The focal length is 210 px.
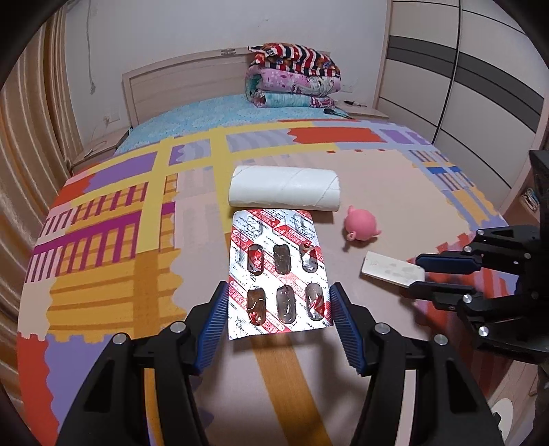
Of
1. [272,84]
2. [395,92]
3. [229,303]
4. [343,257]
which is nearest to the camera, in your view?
[229,303]

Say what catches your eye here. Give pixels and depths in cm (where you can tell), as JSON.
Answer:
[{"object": "pink pig toy", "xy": [360, 228], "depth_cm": 16.9}, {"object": "white cardboard tube", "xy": [285, 187], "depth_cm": 17.5}, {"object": "used red-and-silver pill blister pack", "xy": [276, 271], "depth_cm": 12.2}, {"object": "colourful patchwork mat", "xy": [103, 240], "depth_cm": 16.6}, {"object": "wardrobe", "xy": [463, 86]}]

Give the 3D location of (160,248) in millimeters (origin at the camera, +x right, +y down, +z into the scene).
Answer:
(-107, 13, 166)

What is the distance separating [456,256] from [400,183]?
0.154m

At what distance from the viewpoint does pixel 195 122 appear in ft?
3.575

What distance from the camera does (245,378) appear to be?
0.357 ft

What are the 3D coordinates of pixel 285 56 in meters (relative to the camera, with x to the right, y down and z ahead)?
(0.038, -1.171, 1.017)

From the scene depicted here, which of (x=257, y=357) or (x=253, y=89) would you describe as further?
(x=253, y=89)

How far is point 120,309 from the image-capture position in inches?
4.96

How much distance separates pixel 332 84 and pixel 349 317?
64.83 inches

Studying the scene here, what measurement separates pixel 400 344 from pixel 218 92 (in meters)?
1.932

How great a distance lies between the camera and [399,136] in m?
0.364

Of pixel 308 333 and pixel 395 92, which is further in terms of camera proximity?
pixel 395 92

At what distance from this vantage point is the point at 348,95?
1.734 metres

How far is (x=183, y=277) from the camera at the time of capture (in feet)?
0.495

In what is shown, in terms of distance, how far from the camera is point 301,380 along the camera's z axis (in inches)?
4.31

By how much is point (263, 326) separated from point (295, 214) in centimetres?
8.3

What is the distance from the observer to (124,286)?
0.456 feet
